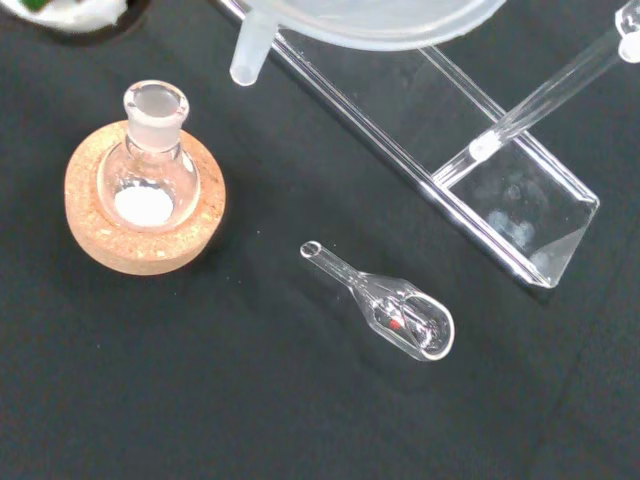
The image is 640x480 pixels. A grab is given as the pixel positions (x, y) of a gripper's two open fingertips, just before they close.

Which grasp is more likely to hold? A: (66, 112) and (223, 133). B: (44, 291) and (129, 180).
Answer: A

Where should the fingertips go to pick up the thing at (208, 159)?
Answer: [[103, 121], [192, 133]]

